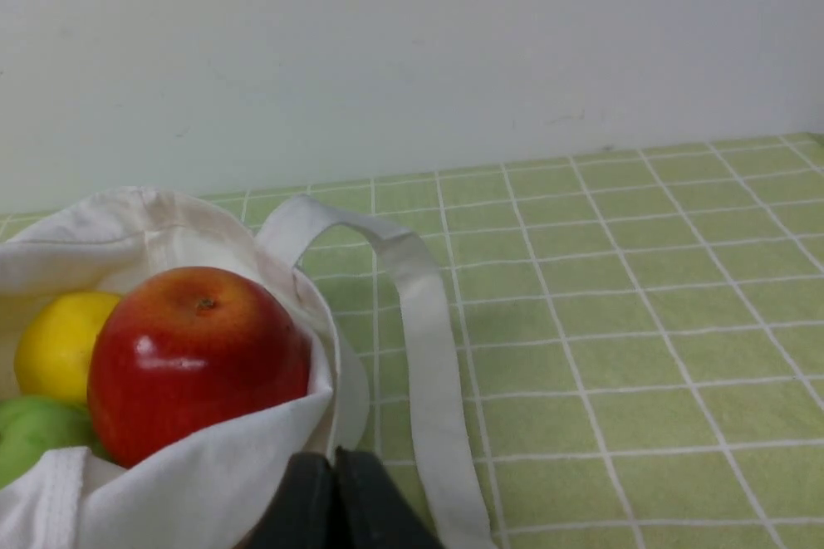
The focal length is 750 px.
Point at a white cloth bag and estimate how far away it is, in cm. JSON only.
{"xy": [105, 530], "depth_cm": 20.8}
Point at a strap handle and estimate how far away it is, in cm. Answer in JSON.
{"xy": [301, 218], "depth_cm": 30.4}
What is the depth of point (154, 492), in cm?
21.5
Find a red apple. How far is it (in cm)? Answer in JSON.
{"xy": [202, 350], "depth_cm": 23.9}
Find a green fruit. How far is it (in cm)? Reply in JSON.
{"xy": [28, 424], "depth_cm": 26.9}
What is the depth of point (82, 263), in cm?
34.6
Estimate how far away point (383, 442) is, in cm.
34.3
